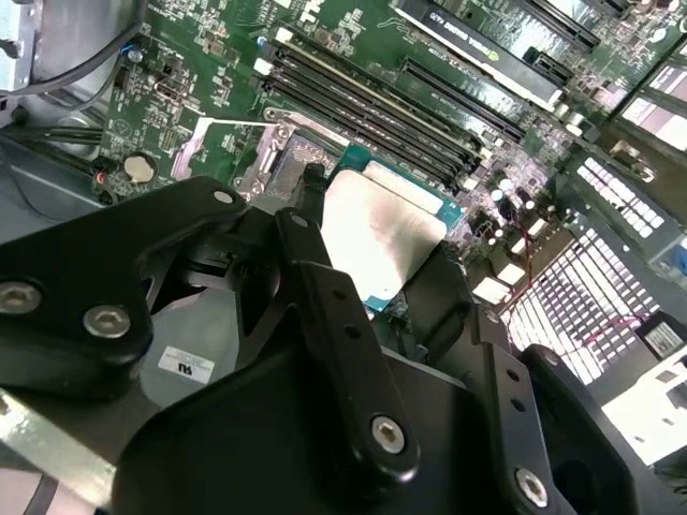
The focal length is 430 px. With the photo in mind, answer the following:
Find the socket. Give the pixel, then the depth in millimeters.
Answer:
[290,168], 293 millimeters

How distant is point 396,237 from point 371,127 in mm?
151

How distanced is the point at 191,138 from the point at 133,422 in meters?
0.196

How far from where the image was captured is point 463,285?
132mm

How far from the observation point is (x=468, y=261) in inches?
13.06

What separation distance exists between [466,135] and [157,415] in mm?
261

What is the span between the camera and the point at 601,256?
25.3 cm

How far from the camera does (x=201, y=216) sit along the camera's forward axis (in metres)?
0.093

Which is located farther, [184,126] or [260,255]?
[184,126]

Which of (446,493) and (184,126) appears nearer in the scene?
(446,493)

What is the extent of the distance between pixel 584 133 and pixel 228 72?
205mm

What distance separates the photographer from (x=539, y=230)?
0.979 ft

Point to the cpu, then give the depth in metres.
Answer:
(380, 231), 0.144 metres

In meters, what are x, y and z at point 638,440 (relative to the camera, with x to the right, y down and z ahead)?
(0.349, 0.218, 0.496)

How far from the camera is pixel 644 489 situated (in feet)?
0.257

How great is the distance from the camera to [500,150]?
0.282 metres

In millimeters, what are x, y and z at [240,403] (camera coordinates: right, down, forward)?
(-15, 22, 64)

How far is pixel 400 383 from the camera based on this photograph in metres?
0.082

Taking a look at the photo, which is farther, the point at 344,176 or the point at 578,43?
the point at 578,43
